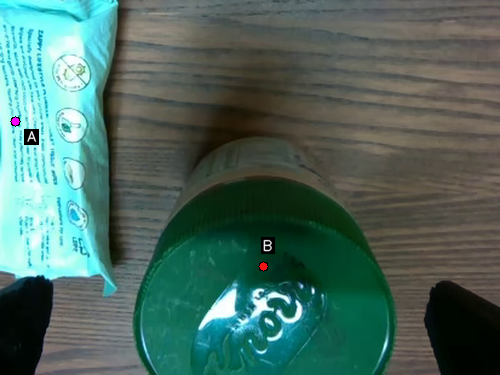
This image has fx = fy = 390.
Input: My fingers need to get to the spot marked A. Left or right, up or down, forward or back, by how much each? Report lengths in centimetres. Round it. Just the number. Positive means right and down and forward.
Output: [-9, -2, 7]
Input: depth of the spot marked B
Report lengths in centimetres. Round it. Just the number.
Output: 9
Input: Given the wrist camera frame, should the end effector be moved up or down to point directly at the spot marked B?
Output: up
